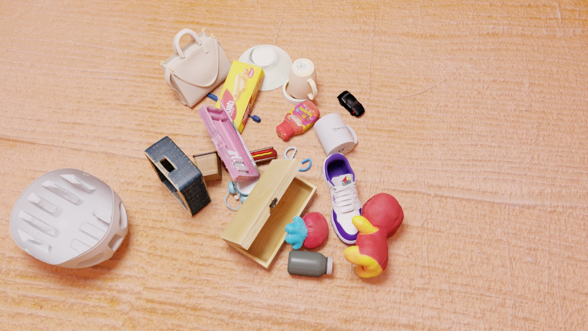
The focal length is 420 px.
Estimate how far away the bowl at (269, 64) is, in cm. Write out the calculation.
Opposite edges: (252, 46), (281, 86)
Actual size ~ 14.9 cm
Size in pixels = sqrt((281 - 252)**2 + (86 - 46)**2) = 49 px
Distance from the camera = focal length * actual size / size in pixels = 420 * 14.9 / 49 = 127.7 cm
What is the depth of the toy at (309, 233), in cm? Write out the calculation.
Opposite edges: (285, 230), (328, 230)
Actual size ~ 10.9 cm
Size in pixels = 328 - 285 = 43 px
Distance from the camera = focal length * actual size / size in pixels = 420 * 10.9 / 43 = 106.5 cm
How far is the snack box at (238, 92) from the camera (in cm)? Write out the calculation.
Opposite edges: (261, 67), (237, 129)
Actual size ~ 19.2 cm
Size in pixels = sqrt((261 - 237)**2 + (129 - 67)**2) = 66 px
Distance from the camera = focal length * actual size / size in pixels = 420 * 19.2 / 66 = 122.2 cm
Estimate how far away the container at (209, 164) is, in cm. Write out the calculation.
Opposite edges: (205, 152), (212, 181)
Actual size ~ 7.9 cm
Size in pixels = sqrt((212 - 205)**2 + (181 - 152)**2) = 30 px
Distance from the camera = focal length * actual size / size in pixels = 420 * 7.9 / 30 = 110.6 cm
